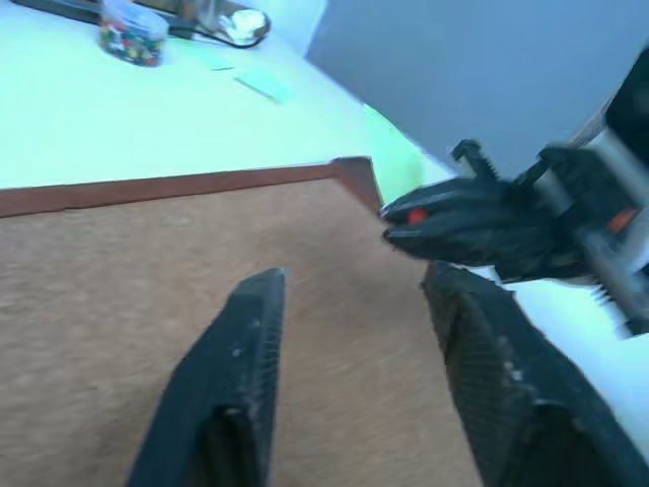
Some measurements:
the surface at (367, 364)-the surface at (523, 209) closer to camera: The surface at (523, 209)
the surface at (176, 70) observed depth: 42.7 centimetres
range to the surface at (239, 172): 30.0 centimetres
straight-line distance the surface at (367, 364) to the surface at (90, 270): 14.4 centimetres
depth of the surface at (90, 270): 17.8 centimetres
